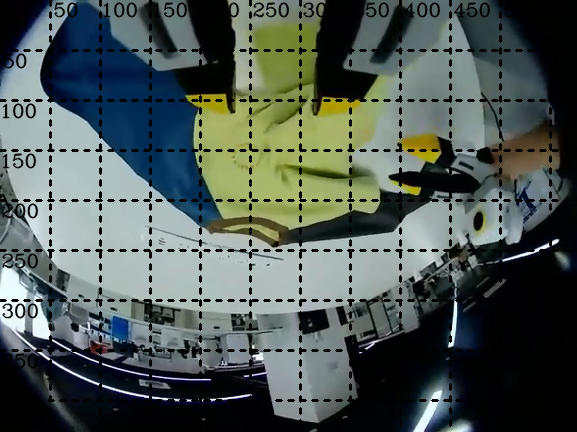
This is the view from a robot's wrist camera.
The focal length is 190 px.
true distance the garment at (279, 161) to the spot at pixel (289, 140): 1 inch.
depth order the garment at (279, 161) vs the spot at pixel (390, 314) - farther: The spot at pixel (390, 314).
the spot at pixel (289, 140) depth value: 8 inches.
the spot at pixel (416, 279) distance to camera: 45 inches.
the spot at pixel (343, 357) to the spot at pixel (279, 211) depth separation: 74 inches.
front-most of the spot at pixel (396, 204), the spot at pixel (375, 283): The spot at pixel (396, 204).
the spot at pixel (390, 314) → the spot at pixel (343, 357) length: 144 inches.
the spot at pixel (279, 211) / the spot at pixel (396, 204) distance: 9 inches.
